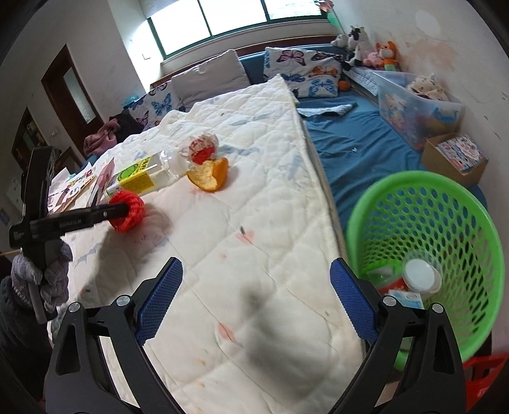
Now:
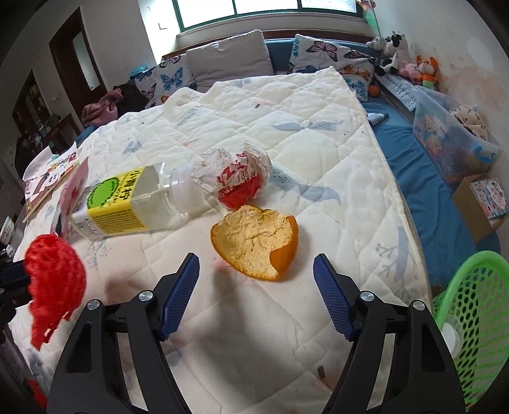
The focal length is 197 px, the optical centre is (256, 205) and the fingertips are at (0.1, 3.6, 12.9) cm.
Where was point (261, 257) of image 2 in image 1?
[210, 179]
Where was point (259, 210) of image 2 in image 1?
[212, 161]
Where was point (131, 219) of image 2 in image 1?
[146, 181]
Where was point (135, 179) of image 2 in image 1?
[148, 160]
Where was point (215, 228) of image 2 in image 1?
[190, 172]
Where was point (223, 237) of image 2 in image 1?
[194, 176]
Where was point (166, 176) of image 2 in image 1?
[164, 156]
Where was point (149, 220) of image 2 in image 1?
[156, 180]
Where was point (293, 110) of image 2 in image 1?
[245, 112]
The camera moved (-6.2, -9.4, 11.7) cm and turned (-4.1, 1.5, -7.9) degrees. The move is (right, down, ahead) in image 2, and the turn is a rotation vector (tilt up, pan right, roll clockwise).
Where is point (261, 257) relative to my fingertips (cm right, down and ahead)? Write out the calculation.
Same point in image 1: (210, 179)
Lens distortion: small
Corrected for the turn = (210, 179) rotated by (4.1, -1.5, 7.9) degrees = (209, 158)
Disparity in y = 158 - 257 = -99 px
Pixels from centre = 158 - 205 = -47 px
Depth = (focal length * move down - pixels from centre * move ahead) / disparity = (197 * (-9.4) - (-47) * 11.7) / (-99) = (-1851.8 - (-549.9)) / (-99) = -1301.9 / (-99) = 13.2 cm
Right of the camera = (x - centre x) * depth / focal length = (261 - 256) * 13.2 / 197 = 0.3 cm
Down from the camera = (y - centre y) * depth / focal length = (257 - 205) * 13.2 / 197 = 3.5 cm
From the fingertips = (right, down, depth) - fingertips = (0.3, 3.5, 13.2) - (0.1, 3.6, 12.9) = (0.2, -0.1, 0.3) cm
Would the fingertips close on that exact spot? yes
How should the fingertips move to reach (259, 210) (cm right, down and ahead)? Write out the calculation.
Same point in image 1: (212, 161)
Lens distortion: small
Corrected for the turn = (212, 161) rotated by (4.1, -1.5, 7.9) degrees = (213, 139)
Disparity in y = 139 - 210 = -71 px
Pixels from centre = 139 - 205 = -66 px
Depth = (focal length * move down - pixels from centre * move ahead) / disparity = (197 * (-9.4) - (-66) * 11.7) / (-71) = (-1851.8 - (-772.2)) / (-71) = -1079.6 / (-71) = 15.2 cm
Right of the camera = (x - centre x) * depth / focal length = (259 - 256) * 15.2 / 197 = 0.2 cm
Down from the camera = (y - centre y) * depth / focal length = (210 - 205) * 15.2 / 197 = 0.4 cm
From the fingertips = (right, down, depth) - fingertips = (0.2, 0.4, 15.2) - (0.1, 3.6, 12.9) = (0.1, -3.2, 2.3) cm
Would the fingertips close on that exact spot? no
